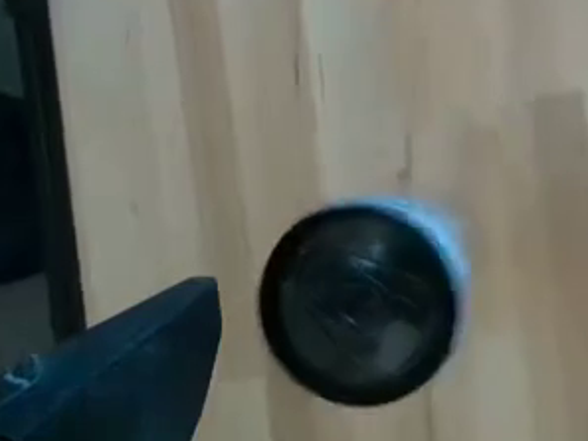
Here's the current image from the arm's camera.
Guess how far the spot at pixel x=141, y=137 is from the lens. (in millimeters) 357 millimetres
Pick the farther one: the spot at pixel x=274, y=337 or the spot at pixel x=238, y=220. The spot at pixel x=238, y=220
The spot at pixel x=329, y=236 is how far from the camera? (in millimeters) 168 millimetres
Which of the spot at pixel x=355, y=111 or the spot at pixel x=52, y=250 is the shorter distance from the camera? The spot at pixel x=355, y=111
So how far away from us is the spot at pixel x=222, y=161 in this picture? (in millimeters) 344 millimetres
